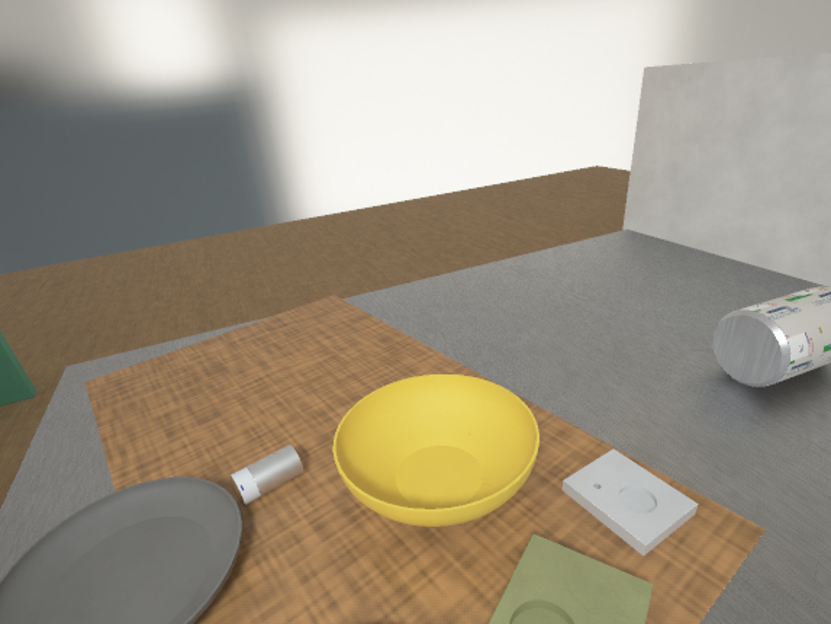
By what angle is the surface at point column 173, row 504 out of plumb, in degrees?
about 68°
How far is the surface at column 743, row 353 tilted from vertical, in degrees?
about 0°
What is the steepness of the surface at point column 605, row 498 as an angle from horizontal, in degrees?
about 0°
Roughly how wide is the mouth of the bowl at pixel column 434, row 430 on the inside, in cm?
about 14.7 centimeters
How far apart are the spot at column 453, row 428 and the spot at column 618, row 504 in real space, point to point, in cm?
about 14.2 centimeters
